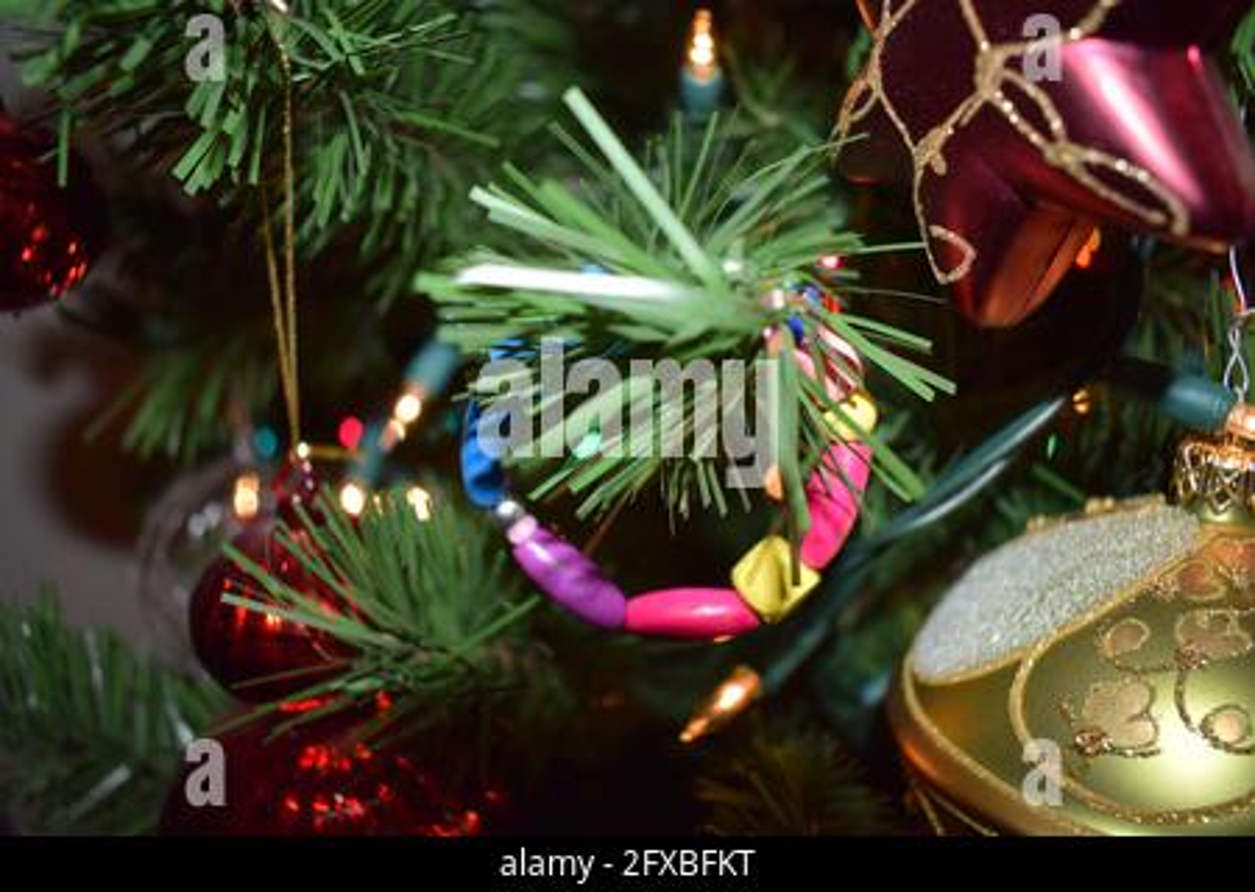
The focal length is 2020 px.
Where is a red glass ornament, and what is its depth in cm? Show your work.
Location: (327, 787)
Edge pixels: (177, 784), (500, 795)
Size in the image = √((500 - 177)² + (795 - 784)²) = 323 px
Actual size ≈ 5.4 cm
Depth = focal length · actual size / size in the image = 2020 · 5.4 / 323 = 33.8 cm
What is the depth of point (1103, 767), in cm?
28.9
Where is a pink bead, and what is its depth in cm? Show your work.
Location: (690, 614)
Edge pixels: (628, 614), (757, 614)
Size in the image = 757 - 628 = 129 px
Actual size ≈ 2.0 cm
Depth = focal length · actual size / size in the image = 2020 · 2.0 / 129 = 31.3 cm
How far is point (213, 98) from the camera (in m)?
0.28
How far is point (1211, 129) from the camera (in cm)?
25.7
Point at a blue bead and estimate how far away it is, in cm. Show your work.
Location: (481, 466)
Edge pixels: (467, 408), (489, 505)
Size in the image = √((489 - 467)² + (505 - 408)²) = 99 px
Actual size ≈ 1.5 cm
Depth = focal length · actual size / size in the image = 2020 · 1.5 / 99 = 30.6 cm
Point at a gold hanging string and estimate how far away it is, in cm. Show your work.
Location: (285, 274)
Edge pixels: (269, 18), (291, 441)
Size in the image = √((291 - 269)² + (441 - 18)²) = 424 px
Actual size ≈ 8.2 cm
Depth = focal length · actual size / size in the image = 2020 · 8.2 / 424 = 39.1 cm
